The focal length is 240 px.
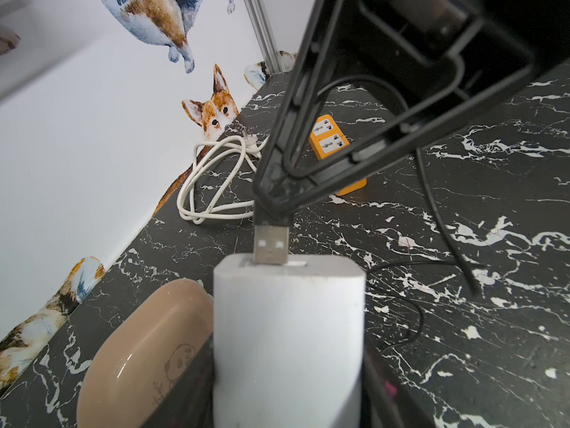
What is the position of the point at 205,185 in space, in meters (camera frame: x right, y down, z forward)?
(-0.161, -0.055, 0.484)

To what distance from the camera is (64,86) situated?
14.79 inches

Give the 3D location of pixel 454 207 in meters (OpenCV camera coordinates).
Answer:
(0.206, -0.008, 0.288)

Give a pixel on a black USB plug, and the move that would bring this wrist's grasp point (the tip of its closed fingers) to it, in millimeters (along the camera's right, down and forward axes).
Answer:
[271, 246], offset (-6, -39, -19)

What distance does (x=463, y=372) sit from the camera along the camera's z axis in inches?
8.03

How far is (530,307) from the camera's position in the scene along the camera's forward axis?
0.699ft

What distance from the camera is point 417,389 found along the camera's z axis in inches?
8.19

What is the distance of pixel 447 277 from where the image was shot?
248 mm

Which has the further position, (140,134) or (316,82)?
(140,134)

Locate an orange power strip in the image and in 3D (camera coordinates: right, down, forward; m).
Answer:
(327, 137), at (0.070, -0.117, 0.389)

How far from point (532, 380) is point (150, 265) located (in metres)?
0.472

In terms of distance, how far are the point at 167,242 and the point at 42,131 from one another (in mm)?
237

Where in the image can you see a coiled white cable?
(212, 177)

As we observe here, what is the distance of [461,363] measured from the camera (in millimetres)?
208

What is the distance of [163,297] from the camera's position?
26.7 cm

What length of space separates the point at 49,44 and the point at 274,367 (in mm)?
525

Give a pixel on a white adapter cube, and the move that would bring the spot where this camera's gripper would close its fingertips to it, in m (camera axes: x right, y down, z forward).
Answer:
(288, 326), offset (-0.001, -0.018, -0.026)

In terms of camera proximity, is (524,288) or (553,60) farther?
(524,288)

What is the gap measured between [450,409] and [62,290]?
56.0 cm

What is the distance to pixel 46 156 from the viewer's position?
0.373 m

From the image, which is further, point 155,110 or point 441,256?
point 155,110
